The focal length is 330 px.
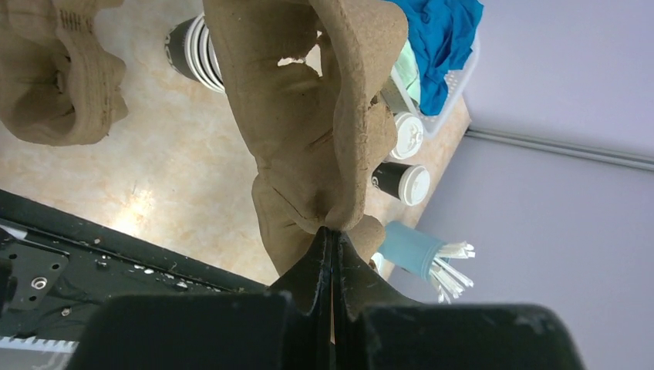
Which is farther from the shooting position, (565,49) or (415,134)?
(565,49)

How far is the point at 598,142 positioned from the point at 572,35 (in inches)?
14.28

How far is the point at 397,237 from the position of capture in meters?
0.853

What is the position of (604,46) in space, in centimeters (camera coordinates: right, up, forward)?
(52.0, 26.5, 63.1)

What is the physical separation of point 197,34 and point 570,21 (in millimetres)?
676

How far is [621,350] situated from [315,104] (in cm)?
92.2

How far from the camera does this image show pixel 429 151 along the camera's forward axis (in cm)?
93.5

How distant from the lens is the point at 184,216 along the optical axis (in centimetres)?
48.5

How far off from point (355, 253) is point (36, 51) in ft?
1.220

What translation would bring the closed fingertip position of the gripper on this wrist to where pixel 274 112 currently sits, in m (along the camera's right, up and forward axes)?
(-0.026, 0.052, 0.001)

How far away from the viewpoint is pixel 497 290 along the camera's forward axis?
883mm

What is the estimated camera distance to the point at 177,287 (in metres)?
0.507

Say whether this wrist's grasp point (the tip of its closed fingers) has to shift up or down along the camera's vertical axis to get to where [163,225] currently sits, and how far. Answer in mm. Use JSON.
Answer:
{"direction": "down", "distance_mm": 37}

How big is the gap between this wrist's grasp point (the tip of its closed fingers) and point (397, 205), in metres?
0.770

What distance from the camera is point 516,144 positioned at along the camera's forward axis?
1022 millimetres

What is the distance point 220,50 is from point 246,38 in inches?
0.48

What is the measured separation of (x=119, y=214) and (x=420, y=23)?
565mm

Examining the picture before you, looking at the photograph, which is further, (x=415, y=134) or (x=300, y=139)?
(x=415, y=134)

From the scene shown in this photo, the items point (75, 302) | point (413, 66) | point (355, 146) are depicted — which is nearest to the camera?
point (355, 146)

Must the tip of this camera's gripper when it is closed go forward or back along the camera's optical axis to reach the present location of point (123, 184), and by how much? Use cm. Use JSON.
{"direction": "forward", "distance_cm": 26.6}

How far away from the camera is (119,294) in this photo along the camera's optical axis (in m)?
0.447

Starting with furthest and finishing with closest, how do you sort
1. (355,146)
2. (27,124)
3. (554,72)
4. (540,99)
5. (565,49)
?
(540,99) > (554,72) > (565,49) > (27,124) > (355,146)

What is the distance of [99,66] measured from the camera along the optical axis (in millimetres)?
289

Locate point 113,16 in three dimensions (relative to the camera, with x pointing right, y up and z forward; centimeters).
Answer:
(-23.9, 18.5, 36.0)

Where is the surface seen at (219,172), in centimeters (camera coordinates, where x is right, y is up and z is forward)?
(-17.1, 1.9, 50.4)

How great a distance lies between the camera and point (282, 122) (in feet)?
0.495
